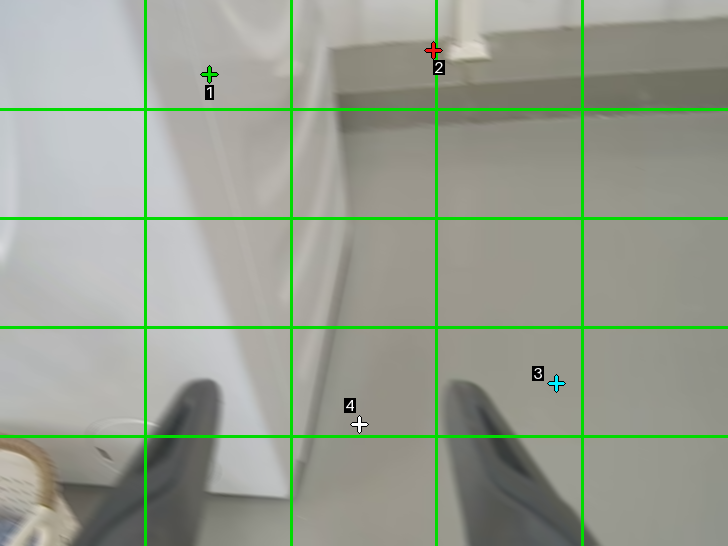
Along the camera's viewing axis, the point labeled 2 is 1098 millimeters out.
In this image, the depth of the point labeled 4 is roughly 556 millimeters.
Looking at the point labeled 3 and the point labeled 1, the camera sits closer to the point labeled 1.
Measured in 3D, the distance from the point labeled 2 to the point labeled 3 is 738 millimeters.
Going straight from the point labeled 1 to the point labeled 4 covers 368 millimeters.
